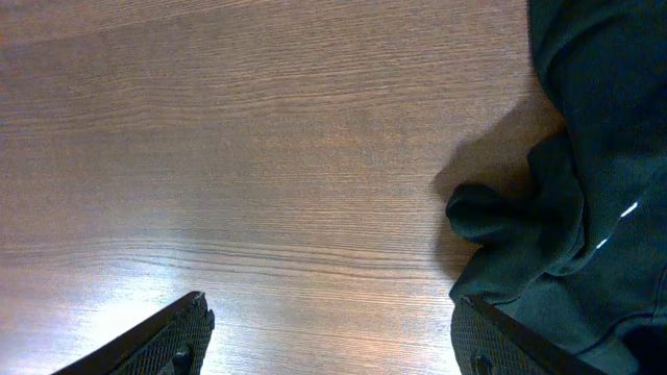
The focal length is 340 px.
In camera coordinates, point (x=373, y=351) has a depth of 0.36 meters.
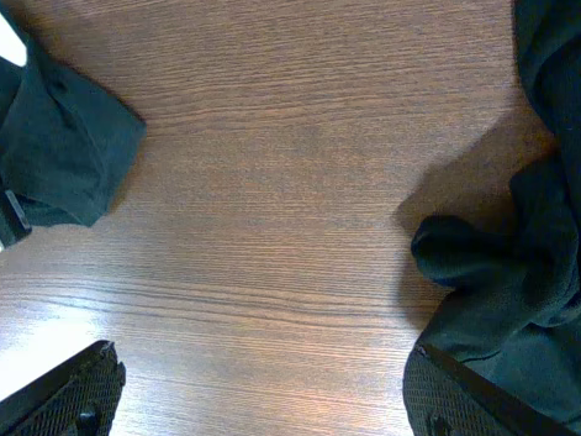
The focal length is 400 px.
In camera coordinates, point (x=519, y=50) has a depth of 0.28 meters.
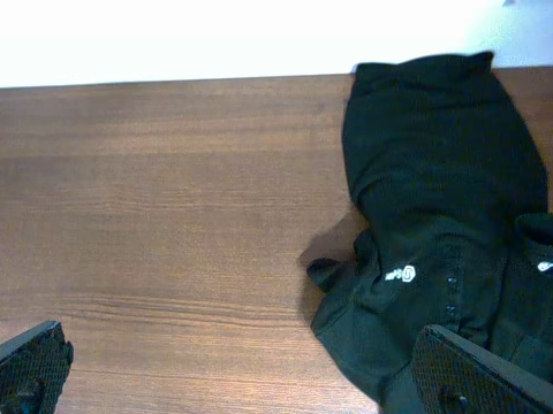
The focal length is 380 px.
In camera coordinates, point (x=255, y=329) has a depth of 0.52 meters.
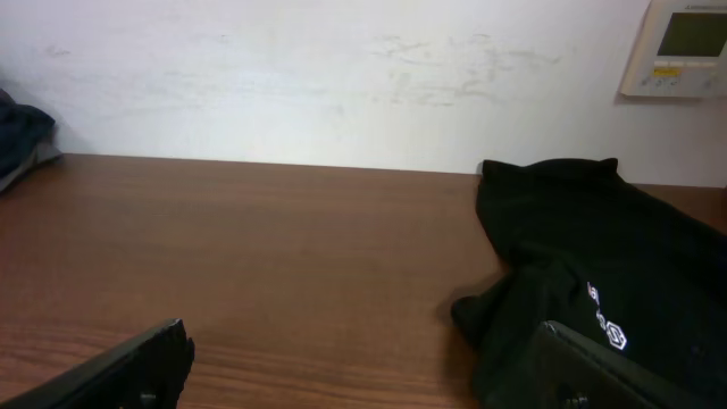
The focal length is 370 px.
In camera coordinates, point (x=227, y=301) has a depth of 0.35 meters.
